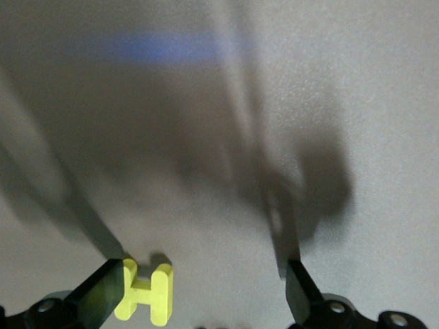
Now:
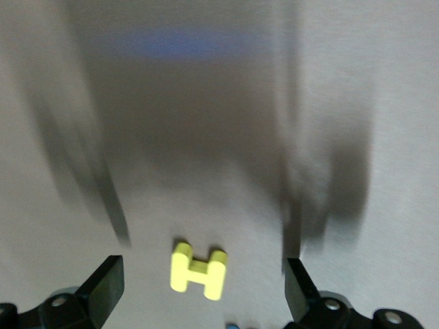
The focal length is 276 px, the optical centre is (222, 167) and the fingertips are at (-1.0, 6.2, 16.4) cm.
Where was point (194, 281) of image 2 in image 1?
[138, 302]
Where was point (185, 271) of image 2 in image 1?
[129, 290]
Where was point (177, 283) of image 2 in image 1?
[121, 309]
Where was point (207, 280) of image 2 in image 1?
[151, 298]
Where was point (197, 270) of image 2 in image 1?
[141, 287]
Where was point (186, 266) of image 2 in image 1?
[129, 284]
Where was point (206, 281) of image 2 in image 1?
[150, 300]
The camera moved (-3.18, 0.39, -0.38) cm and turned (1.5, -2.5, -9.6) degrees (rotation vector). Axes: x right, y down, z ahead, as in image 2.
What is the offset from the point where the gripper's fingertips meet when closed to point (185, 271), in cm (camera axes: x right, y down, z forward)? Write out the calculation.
Same point in image 1: (129, 290)
Lens distortion: small
Corrected for the turn = (129, 290) rotated by (-1.5, 2.5, 9.6) degrees = (122, 281)
Shift in x = 122 - 185 = -63 px
Pixels from centre = 122 - 222 = -100 px
Depth = (focal length * move right - pixels from centre * move ahead) / shift = (276 * (-3.18) - (-100) * (-0.38)) / (-63) = (-877.68 - 38) / (-63) = -915.68 / (-63) = 14.5 cm
Right of the camera = (x - centre x) * depth / focal length = (185 - 222) * 14.5 / 276 = -1.9 cm
Down from the camera = (y - centre y) * depth / focal length = (271 - 167) * 14.5 / 276 = 5.5 cm
Offset = (right, down, depth) - fingertips = (-1.9, 5.5, 14.5) - (-1.0, 6.2, 16.4) = (-0.9, -0.7, -1.9) cm
Would closing now pinch that exact spot? yes
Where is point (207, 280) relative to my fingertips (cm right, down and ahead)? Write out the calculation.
Same point in image 1: (151, 298)
Lens distortion: small
Corrected for the turn = (151, 298) rotated by (-1.5, 2.5, 9.6) degrees = (142, 293)
Shift in x = 142 - 207 = -65 px
Pixels from centre = 142 - 222 = -80 px
Depth = (focal length * move right - pixels from centre * move ahead) / shift = (276 * (-3.18) - (-80) * (-0.38)) / (-65) = (-877.68 - 30.4) / (-65) = -908.08 / (-65) = 14.0 cm
Right of the camera = (x - centre x) * depth / focal length = (207 - 222) * 14.0 / 276 = -0.8 cm
Down from the camera = (y - centre y) * depth / focal length = (280 - 167) * 14.0 / 276 = 5.7 cm
Offset = (right, down, depth) - fingertips = (-0.8, 5.7, 14.0) - (-1.0, 6.2, 16.4) = (0.2, -0.5, -2.4) cm
Would closing now pinch that exact spot? yes
